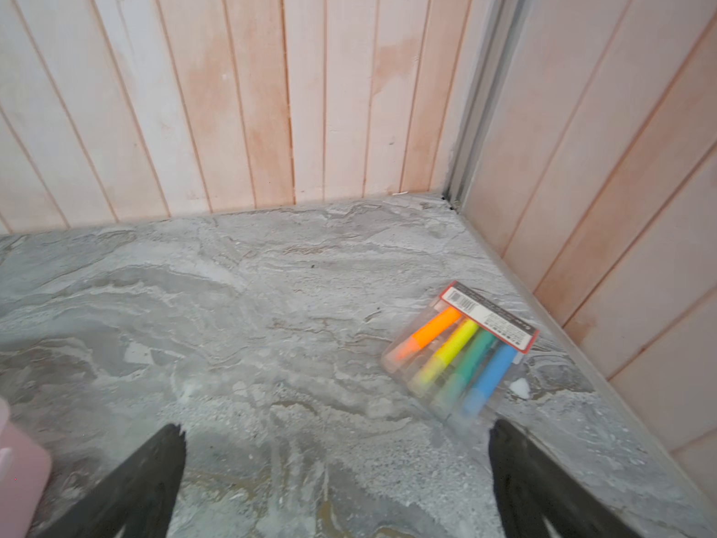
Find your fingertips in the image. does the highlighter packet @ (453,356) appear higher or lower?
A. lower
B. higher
B.
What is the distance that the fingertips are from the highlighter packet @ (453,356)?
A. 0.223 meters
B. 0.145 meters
A.
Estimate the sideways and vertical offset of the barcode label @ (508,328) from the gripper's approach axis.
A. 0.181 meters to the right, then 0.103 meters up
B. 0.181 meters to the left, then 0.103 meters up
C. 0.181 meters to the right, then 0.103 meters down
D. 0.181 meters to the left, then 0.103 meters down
C.
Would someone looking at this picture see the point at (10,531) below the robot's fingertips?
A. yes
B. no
A.
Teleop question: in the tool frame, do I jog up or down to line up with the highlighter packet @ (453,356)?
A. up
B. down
B.
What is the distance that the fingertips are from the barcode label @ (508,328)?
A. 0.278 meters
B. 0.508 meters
A.
